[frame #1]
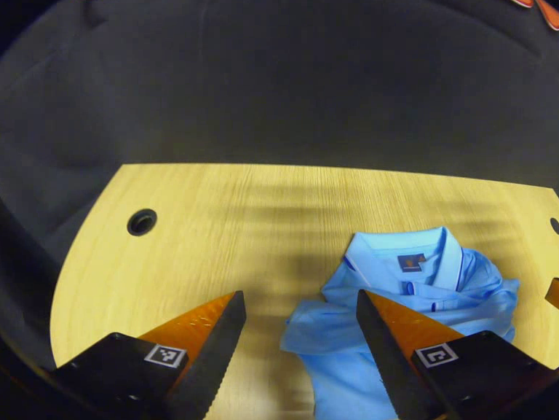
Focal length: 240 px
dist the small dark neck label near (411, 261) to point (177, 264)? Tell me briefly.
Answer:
341 mm or so.
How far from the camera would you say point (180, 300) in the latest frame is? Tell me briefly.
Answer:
Looks like 277 mm.
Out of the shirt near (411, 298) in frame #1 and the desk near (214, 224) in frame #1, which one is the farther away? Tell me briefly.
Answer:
The desk, I'd say.
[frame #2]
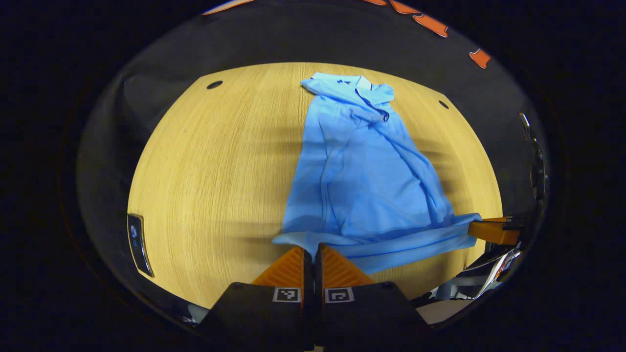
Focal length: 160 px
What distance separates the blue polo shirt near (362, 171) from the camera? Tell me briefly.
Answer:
Approximately 243 mm.
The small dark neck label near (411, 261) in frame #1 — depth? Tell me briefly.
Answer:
Close to 291 mm.
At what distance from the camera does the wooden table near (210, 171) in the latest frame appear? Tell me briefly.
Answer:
Somewhere near 231 mm.
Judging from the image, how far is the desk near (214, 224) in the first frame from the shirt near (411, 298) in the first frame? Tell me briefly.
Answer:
Roughly 308 mm.
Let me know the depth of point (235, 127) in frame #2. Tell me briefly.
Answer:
Its depth is about 280 mm.
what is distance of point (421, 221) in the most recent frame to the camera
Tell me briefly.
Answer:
About 203 mm from the camera.
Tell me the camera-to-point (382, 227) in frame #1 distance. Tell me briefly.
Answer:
That's 335 mm.
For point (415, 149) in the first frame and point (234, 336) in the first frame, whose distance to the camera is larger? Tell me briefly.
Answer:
Point (415, 149) in the first frame, it's more distant.
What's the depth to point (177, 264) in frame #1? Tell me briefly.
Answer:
It's about 314 mm away.
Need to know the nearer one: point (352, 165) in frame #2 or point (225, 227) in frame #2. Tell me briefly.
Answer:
Point (225, 227) in frame #2 is nearer.
